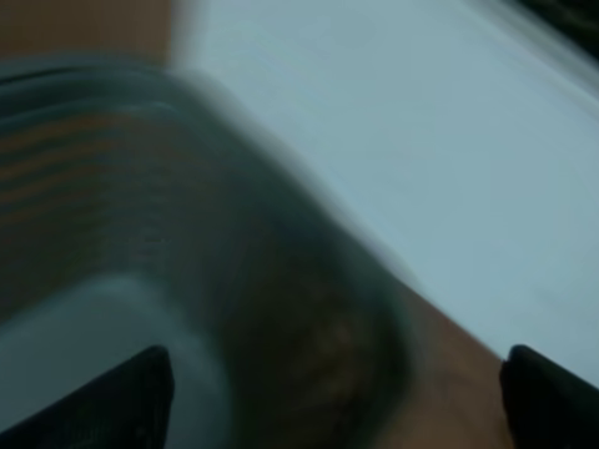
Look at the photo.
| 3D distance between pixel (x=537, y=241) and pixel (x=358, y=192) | 9 inches |
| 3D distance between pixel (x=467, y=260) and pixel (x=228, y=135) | 15 inches |
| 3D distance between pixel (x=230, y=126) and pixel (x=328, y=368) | 8 inches |
